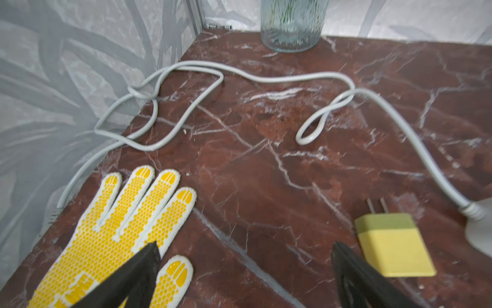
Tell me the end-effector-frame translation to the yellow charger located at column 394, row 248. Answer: Shift 4.9 inches right, 1.7 inches down and 1.2 inches forward.
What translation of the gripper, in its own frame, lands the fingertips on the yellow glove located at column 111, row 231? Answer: In the gripper frame, the offset from the fingertips to the yellow glove located at column 111, row 231 is 5.7 inches left, 2.6 inches down and 2.7 inches forward.
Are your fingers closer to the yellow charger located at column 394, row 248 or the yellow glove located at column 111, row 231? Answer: The yellow charger, it's closer.
